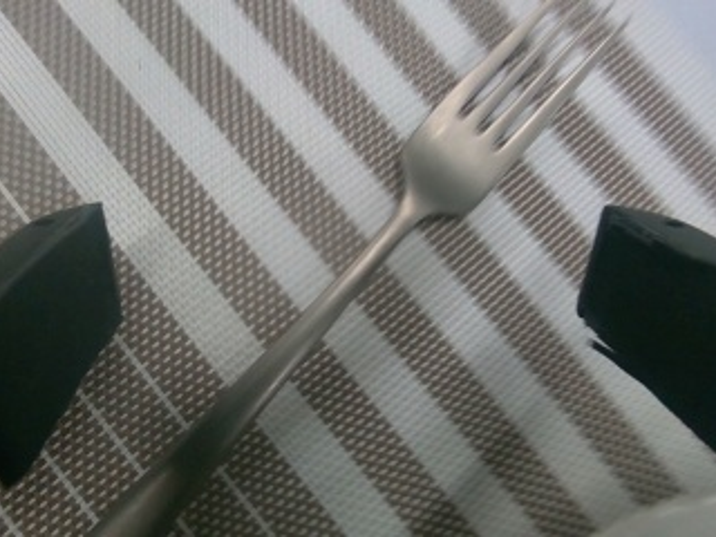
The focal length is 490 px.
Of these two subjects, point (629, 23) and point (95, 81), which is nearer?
point (95, 81)

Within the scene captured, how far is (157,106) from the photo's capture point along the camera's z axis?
0.105 m

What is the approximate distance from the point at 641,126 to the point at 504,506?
10.0 cm

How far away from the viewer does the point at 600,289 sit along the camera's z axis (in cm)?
8.9

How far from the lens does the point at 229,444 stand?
0.090 metres

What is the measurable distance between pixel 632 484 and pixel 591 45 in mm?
109

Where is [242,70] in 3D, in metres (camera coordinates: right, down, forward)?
(-0.027, -0.046, 0.110)

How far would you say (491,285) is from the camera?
0.116 metres

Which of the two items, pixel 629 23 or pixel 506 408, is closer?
pixel 506 408

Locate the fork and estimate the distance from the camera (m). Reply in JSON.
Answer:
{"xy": [370, 247], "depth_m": 0.110}

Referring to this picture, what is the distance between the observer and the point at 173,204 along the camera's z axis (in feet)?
0.338

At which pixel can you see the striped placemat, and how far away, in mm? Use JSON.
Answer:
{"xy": [68, 135], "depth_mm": 100}

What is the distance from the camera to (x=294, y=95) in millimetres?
112

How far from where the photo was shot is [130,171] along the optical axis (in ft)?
0.335

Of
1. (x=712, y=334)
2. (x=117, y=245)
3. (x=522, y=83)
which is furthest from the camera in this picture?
(x=522, y=83)

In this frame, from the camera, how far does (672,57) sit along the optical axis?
136mm

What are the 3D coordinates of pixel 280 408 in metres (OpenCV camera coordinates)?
(-0.017, 0.030, 0.102)

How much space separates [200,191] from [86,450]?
59 millimetres

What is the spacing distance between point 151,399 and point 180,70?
0.240 ft
